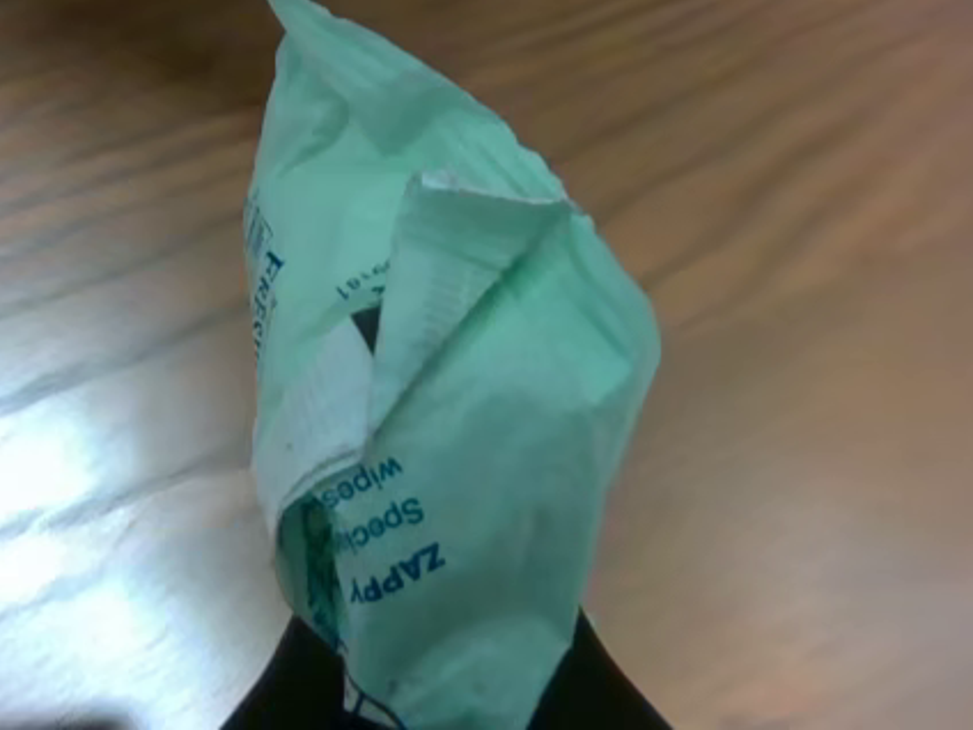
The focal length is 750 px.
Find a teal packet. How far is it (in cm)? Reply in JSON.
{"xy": [460, 347], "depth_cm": 6.7}
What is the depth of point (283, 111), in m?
0.082
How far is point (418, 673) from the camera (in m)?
0.064
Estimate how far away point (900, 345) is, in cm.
25.3
